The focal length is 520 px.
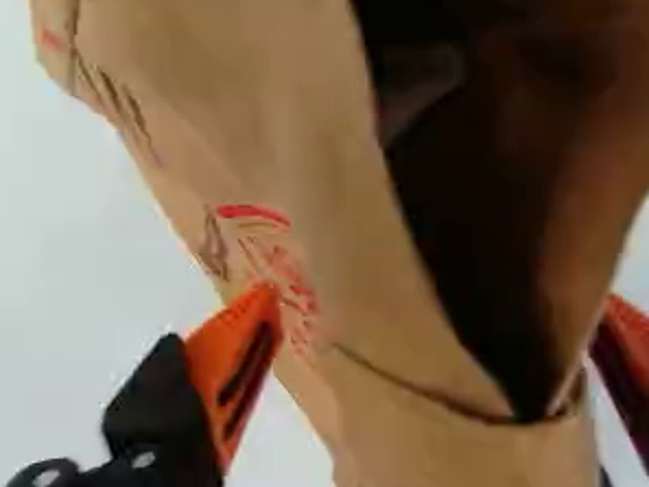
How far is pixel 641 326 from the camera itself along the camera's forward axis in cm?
14.5

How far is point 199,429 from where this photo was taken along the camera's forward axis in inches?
5.34

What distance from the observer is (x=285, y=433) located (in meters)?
0.411

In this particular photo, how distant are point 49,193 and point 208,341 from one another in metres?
0.240

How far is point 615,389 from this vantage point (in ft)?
0.498

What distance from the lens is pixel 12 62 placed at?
1.096 feet

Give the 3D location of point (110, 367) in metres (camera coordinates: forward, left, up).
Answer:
(0.396, 0.139, -0.082)

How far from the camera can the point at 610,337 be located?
0.500ft

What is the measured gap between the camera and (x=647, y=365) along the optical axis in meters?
0.131

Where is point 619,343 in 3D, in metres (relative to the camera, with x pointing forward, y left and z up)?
(0.146, -0.088, -0.031)

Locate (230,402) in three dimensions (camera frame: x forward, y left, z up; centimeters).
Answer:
(15.4, 2.4, -4.3)

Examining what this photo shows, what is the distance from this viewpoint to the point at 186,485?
0.131m

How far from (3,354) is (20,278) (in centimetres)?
5.6

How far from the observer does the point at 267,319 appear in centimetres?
18.2
